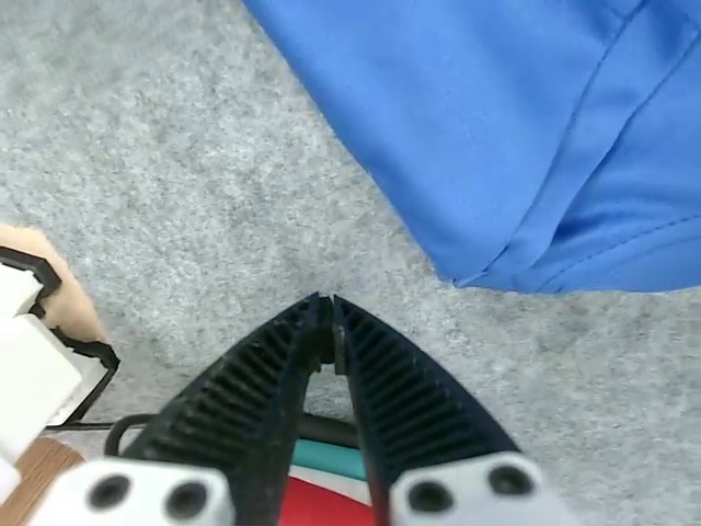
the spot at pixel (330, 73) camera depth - 14 cm.
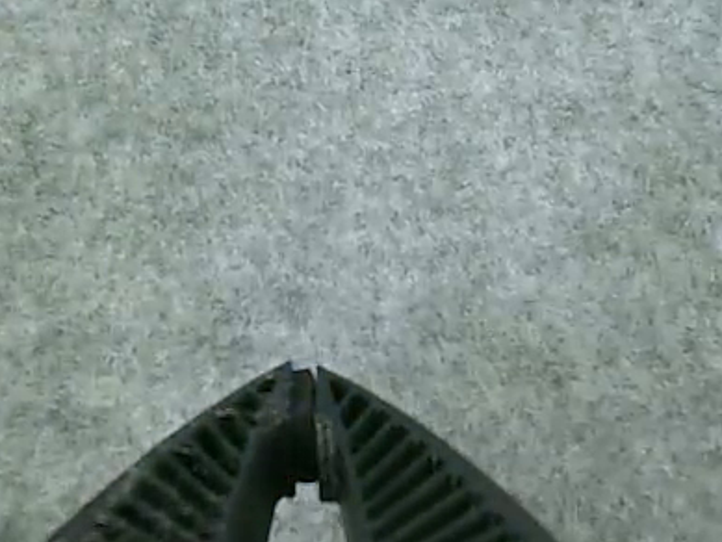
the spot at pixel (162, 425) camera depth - 17 cm.
